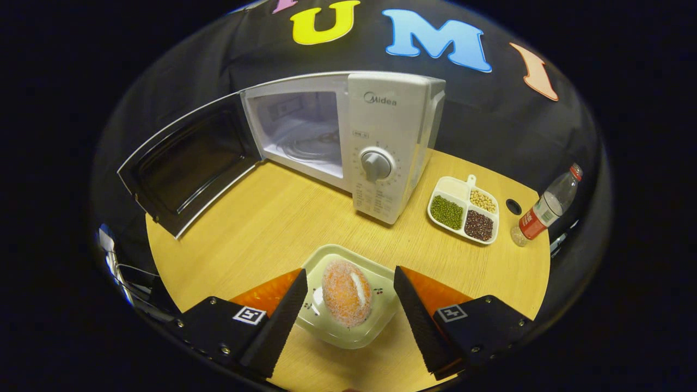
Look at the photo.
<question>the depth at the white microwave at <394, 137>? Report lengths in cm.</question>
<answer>~15.6 cm</answer>
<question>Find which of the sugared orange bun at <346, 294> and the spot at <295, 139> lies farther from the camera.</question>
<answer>the spot at <295, 139></answer>
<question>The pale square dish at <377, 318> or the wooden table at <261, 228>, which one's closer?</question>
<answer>the pale square dish</answer>
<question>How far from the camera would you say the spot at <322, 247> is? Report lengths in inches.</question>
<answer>~9.5 in</answer>
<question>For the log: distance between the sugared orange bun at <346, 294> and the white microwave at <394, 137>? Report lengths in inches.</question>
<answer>~8.0 in</answer>
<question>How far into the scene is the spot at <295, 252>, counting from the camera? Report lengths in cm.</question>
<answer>~24.5 cm</answer>
